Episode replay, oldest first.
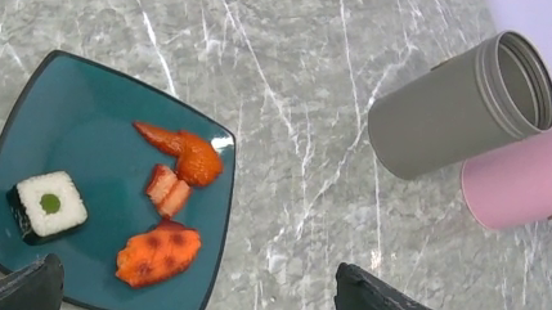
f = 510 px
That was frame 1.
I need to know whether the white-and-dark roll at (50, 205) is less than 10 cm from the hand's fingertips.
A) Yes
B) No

B

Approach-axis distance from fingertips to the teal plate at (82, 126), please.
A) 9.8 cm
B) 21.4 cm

B

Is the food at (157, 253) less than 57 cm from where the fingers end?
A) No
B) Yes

B

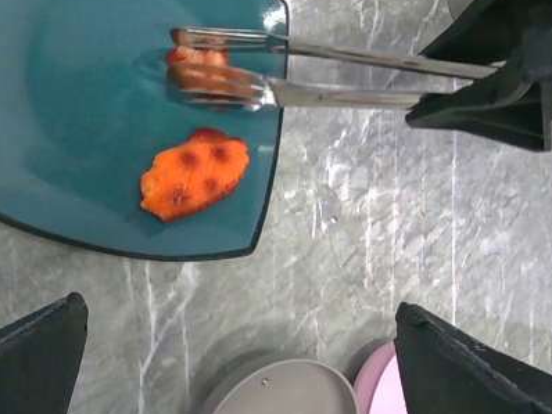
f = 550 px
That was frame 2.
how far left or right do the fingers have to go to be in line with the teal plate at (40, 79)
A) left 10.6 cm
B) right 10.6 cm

A

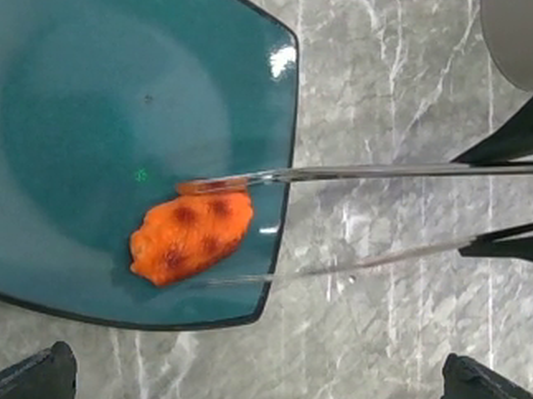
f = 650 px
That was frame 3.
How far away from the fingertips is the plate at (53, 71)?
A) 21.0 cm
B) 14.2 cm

A

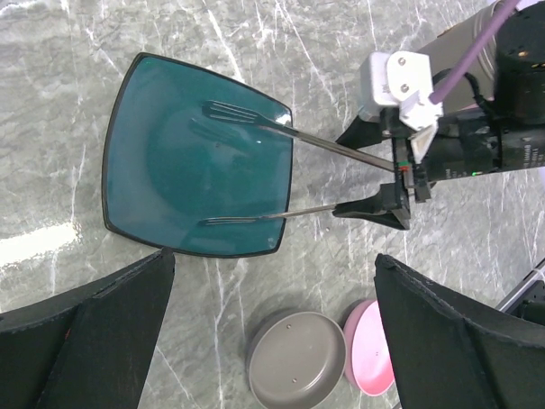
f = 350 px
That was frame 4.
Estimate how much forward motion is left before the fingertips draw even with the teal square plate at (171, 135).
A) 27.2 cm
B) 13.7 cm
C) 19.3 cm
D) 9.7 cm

C

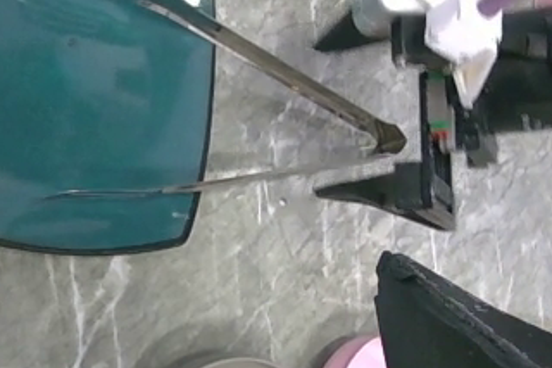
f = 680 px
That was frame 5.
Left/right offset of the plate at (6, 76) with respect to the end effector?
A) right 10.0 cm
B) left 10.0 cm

B

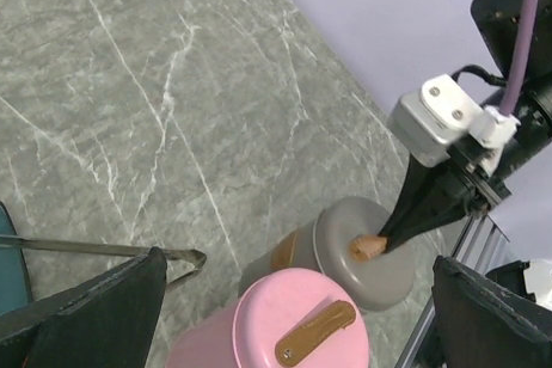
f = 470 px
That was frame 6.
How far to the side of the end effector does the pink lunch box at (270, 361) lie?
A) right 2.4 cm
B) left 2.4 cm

B

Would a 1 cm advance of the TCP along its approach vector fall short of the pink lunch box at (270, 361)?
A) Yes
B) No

A

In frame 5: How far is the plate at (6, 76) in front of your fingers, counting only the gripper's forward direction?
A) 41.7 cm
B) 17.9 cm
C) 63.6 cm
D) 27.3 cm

B

